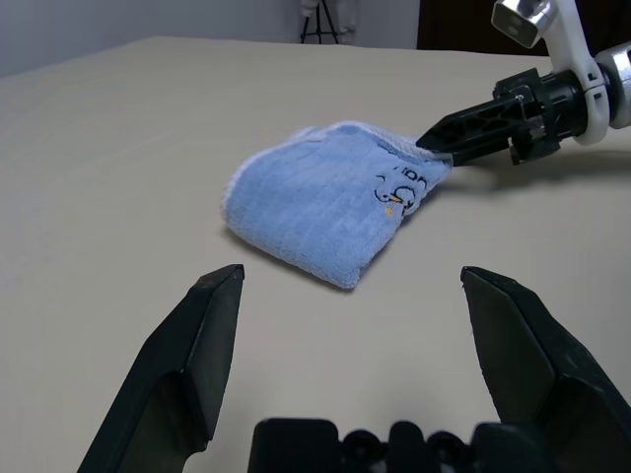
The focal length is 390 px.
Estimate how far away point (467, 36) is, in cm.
212.8
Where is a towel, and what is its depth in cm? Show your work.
Position in the image: (320, 201)
Endpoints: (257, 153), (399, 224)
Size in the image = sqrt((399 - 257)**2 + (224 - 153)**2) = 159 px
Physical size ~ 11.6 cm
Distance from the camera = focal length * physical size / size in the image = 390 * 11.6 / 159 = 28.5 cm
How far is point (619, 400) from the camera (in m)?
0.069
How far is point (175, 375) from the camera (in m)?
0.072
